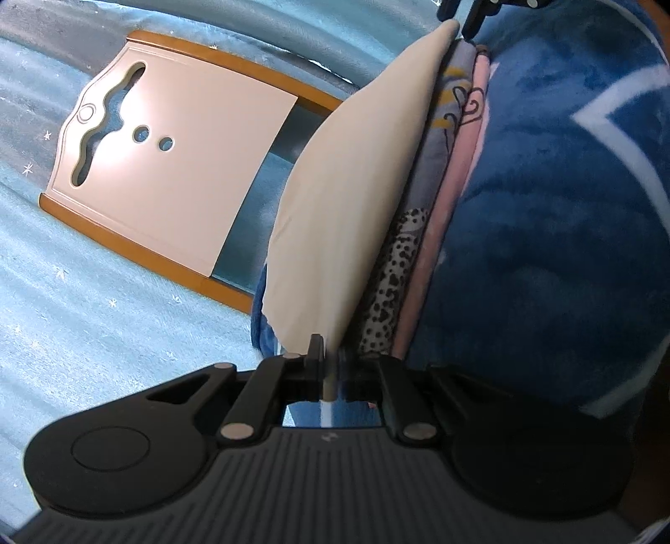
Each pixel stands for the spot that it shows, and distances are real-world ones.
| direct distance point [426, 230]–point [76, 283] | 49 cm |
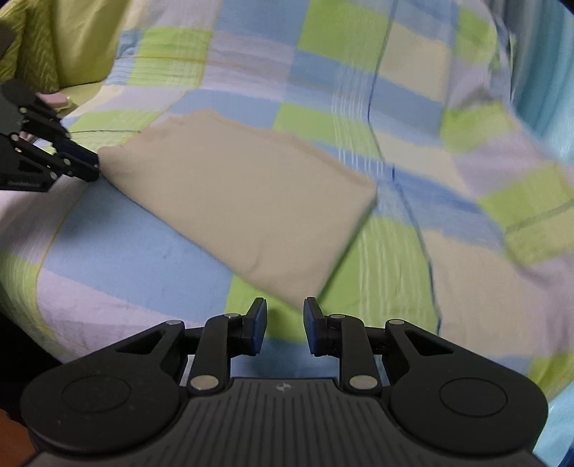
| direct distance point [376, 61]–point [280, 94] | 22 cm |
